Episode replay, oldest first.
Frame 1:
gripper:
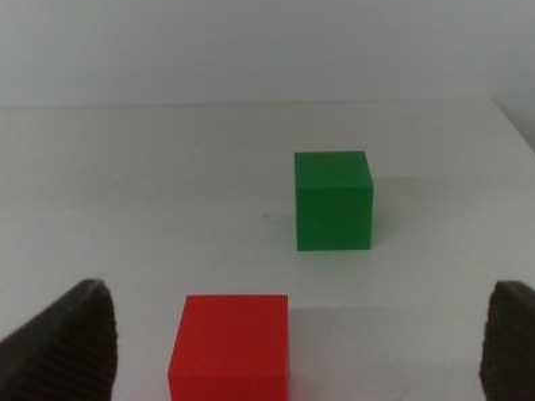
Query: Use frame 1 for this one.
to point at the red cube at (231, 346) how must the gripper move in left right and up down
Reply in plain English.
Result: Just 2.2 centimeters left and 9.7 centimeters down.
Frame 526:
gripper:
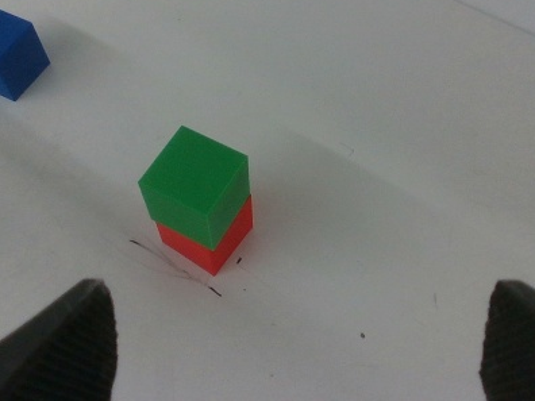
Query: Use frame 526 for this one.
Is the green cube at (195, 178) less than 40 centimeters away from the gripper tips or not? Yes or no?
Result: yes
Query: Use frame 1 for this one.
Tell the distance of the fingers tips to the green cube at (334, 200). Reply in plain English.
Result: Something like 28.0 centimeters.
